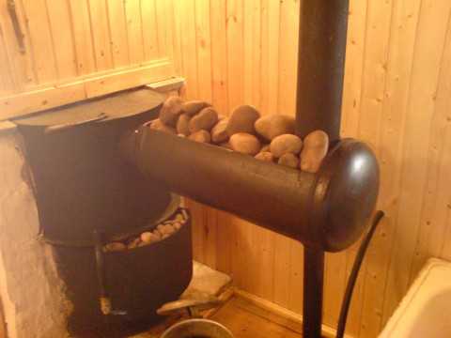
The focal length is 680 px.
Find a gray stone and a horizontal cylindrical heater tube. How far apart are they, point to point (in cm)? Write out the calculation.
Gray stone: at (314, 151), depth ≈ 187.6 cm
Horizontal cylindrical heater tube: at (267, 186), depth ≈ 187.9 cm
Offset in the image plane ≈ 16.0 cm
Depth offset = 187.9 - 187.6 = 0.3 cm
Total distance = √(offset in the image plane² + depth offset²) = √(16.0² + 0.3²) = 16.0 cm
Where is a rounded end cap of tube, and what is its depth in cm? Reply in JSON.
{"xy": [344, 194], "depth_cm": 181.7}
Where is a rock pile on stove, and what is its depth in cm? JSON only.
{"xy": [244, 132], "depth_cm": 210.0}
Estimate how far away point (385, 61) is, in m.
2.26
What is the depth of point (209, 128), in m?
2.21
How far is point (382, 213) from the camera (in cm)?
236.8
